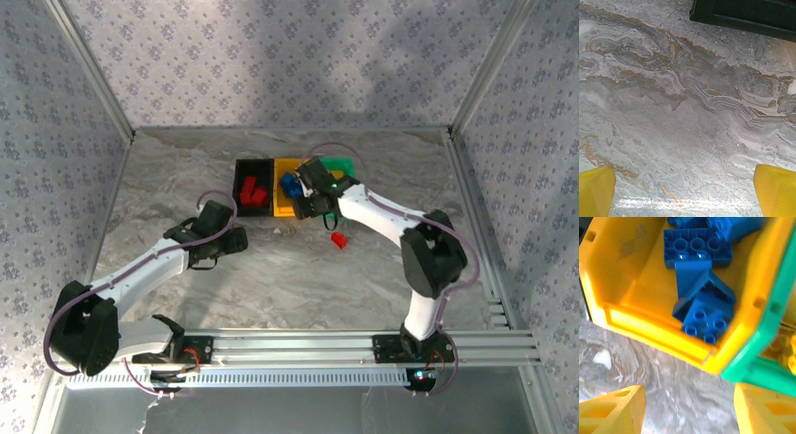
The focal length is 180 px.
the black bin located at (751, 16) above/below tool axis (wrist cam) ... 3.1 inches up.
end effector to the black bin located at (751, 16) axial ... 3.7 inches.
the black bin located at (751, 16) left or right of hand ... Right.
